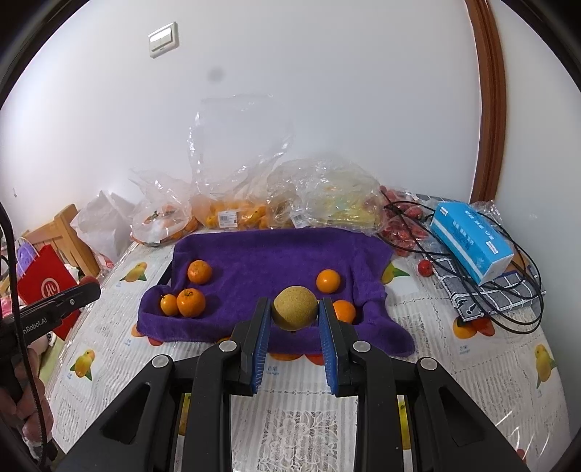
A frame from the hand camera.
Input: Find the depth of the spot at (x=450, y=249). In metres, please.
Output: 0.325 metres.
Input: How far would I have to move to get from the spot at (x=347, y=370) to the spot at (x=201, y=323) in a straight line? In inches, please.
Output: 9.2 inches.
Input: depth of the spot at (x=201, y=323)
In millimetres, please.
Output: 253 millimetres.
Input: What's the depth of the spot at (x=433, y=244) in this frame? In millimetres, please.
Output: 344 millimetres.
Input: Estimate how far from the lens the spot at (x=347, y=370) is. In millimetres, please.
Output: 70 millimetres.
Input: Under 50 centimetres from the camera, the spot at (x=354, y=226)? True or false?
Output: True.
